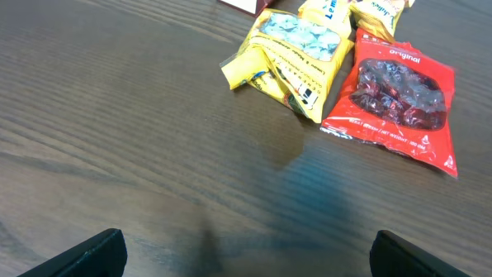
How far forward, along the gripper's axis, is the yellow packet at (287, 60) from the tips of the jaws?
approx. 16.2cm
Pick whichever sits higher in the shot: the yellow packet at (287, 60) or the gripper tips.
the yellow packet at (287, 60)
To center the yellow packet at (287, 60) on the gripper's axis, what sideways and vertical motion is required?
3.5cm right / 4.0cm up
